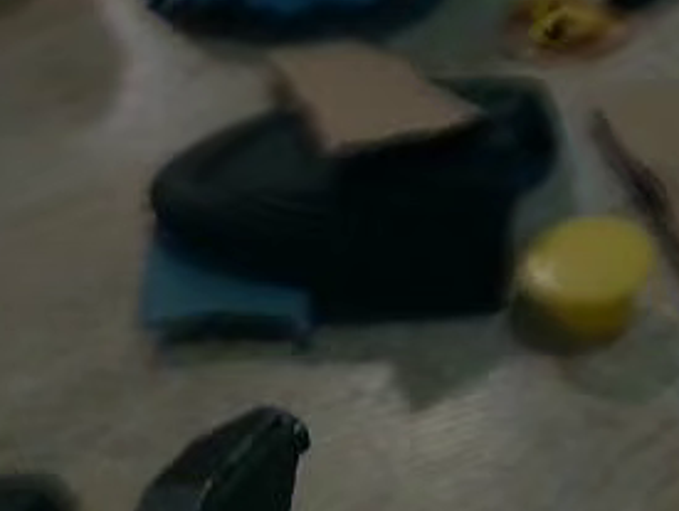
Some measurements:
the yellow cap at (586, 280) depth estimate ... 0.223 metres
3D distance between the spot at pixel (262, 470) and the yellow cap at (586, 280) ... 0.142 metres
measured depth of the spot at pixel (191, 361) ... 0.255 metres
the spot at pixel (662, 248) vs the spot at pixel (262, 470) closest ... The spot at pixel (262, 470)
